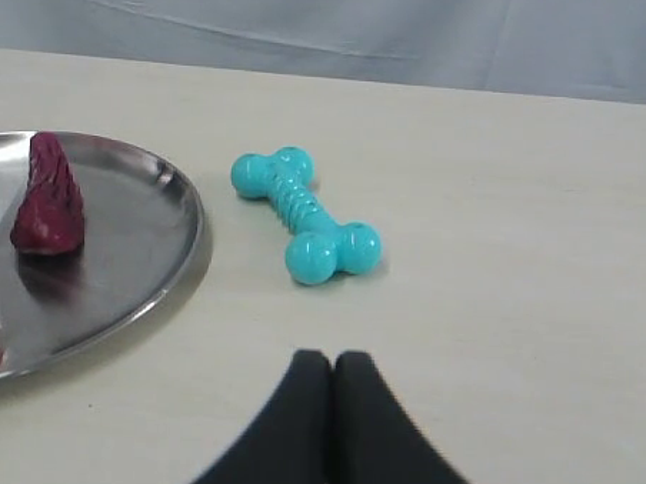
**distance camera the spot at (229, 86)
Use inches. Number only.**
26

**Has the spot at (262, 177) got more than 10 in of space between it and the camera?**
yes

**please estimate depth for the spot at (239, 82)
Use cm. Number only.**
67

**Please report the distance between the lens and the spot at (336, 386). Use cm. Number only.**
10

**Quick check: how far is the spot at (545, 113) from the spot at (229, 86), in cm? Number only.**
29

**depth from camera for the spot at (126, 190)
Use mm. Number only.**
480

